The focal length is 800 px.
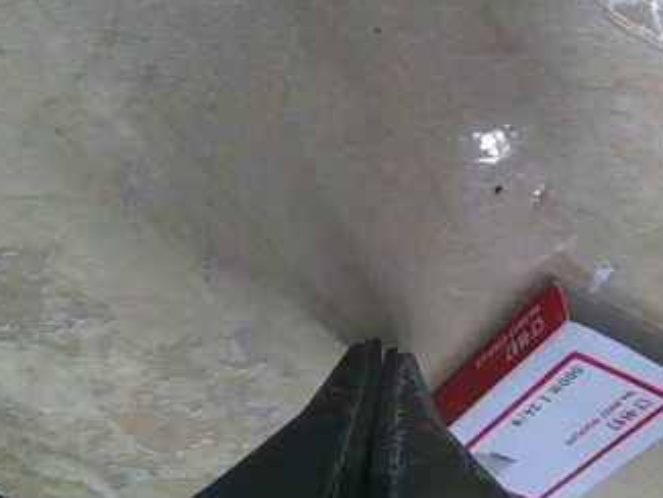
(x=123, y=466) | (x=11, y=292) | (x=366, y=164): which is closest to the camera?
(x=366, y=164)

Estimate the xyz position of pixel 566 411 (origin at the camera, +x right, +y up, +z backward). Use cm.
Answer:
(4.5, -3.1, -14.7)

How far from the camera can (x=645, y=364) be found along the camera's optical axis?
5.46 inches

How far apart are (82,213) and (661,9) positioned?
0.10 meters

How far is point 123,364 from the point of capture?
0.528 ft

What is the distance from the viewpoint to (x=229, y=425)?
0.564 ft

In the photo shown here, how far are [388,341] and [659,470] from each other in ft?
0.25

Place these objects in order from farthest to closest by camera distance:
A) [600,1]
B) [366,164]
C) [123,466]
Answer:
[123,466], [366,164], [600,1]

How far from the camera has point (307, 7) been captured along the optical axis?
11.0 cm

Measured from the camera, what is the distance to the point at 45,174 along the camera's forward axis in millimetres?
132

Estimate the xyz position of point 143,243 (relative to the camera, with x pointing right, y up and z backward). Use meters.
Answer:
(-0.032, 0.001, -0.140)

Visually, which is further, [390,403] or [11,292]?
[11,292]

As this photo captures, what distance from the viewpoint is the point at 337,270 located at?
14.2 cm

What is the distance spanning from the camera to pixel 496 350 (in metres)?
0.15

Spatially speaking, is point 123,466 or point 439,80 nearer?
point 439,80

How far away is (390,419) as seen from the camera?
0.10 m

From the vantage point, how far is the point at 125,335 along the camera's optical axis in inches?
6.12

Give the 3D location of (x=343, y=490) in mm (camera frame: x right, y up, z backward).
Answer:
(1, -25, -82)

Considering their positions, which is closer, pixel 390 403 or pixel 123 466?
pixel 390 403

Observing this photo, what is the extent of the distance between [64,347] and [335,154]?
0.07 meters

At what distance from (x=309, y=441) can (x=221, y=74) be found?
0.05 meters

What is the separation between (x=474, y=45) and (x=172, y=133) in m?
0.05
